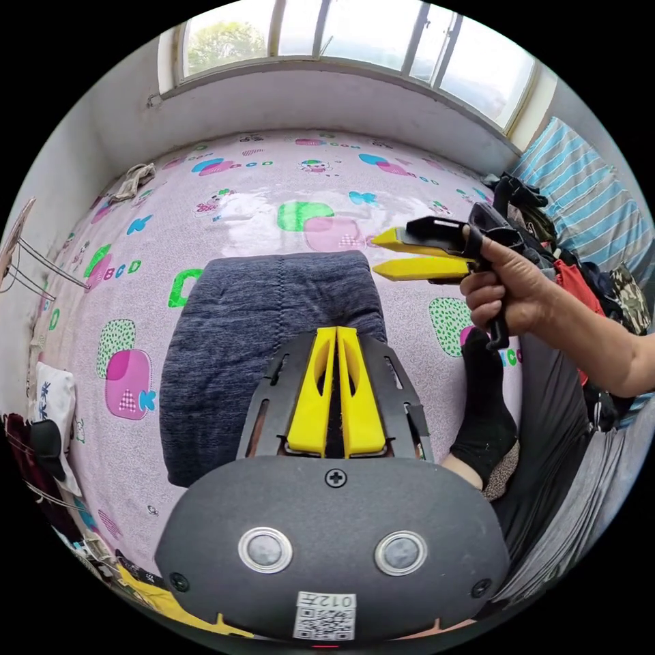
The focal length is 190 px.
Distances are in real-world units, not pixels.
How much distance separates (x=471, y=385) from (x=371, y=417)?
0.321 metres

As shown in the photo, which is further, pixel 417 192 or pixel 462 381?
pixel 417 192

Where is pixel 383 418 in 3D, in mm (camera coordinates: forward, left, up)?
(70, -20, -33)

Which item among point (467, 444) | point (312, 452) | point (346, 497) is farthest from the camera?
point (467, 444)

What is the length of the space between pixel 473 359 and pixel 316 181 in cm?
62.1

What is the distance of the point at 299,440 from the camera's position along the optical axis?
63 millimetres

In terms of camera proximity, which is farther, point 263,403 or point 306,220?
point 306,220

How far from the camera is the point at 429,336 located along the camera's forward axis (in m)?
0.335

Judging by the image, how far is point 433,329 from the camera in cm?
34.1

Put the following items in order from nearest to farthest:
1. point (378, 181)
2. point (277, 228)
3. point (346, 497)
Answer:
1. point (346, 497)
2. point (277, 228)
3. point (378, 181)

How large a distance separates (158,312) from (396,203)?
0.664 metres

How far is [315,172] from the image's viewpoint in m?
0.505

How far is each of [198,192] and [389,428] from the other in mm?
744

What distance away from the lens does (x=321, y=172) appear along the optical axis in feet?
1.659

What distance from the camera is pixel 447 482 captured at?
0.041m

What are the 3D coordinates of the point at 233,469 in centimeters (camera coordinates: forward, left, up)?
(4.6, 3.0, -4.2)

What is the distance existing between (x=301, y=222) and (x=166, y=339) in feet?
1.210

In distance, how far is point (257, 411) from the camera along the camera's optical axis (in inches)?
2.85

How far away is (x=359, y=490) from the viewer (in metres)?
0.043

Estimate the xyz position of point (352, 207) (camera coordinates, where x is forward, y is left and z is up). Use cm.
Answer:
(44.2, -5.6, 33.2)

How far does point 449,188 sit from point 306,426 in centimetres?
105.9

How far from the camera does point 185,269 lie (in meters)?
0.319

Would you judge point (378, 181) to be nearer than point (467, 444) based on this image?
No
